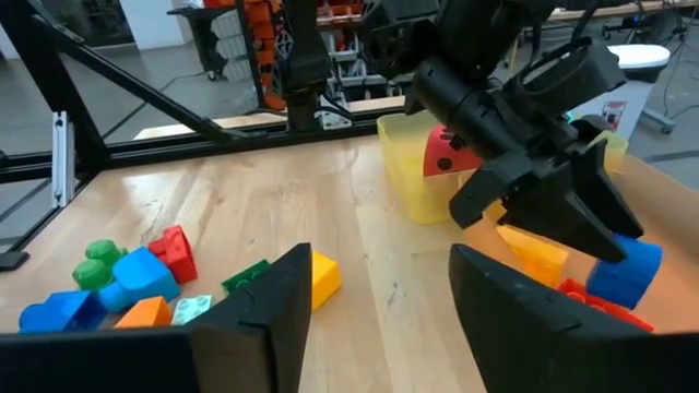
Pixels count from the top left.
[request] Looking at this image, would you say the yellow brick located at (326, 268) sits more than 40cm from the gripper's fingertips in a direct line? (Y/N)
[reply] N
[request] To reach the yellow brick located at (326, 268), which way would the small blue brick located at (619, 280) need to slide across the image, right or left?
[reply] left
